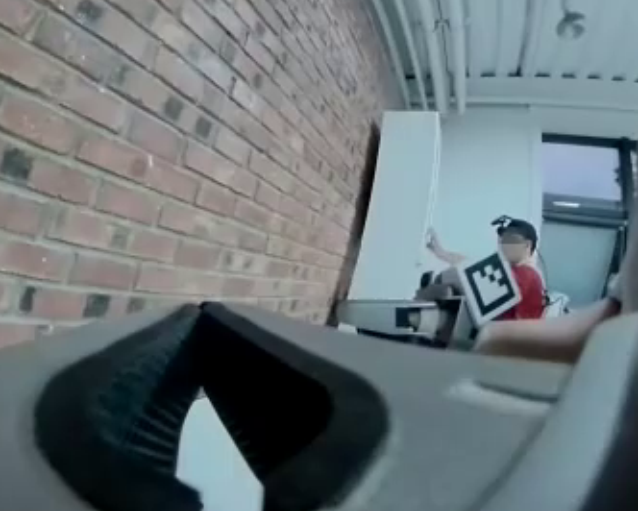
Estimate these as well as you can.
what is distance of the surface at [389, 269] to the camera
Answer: It's roughly 1.349 m from the lens.
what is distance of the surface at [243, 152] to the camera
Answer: It's roughly 0.590 m from the lens.
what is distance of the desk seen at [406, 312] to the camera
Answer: It's roughly 0.312 m from the lens.
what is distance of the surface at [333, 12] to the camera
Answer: It's roughly 0.854 m from the lens.
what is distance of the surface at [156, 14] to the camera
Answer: It's roughly 0.297 m from the lens.
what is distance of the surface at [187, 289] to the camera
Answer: It's roughly 0.554 m from the lens.
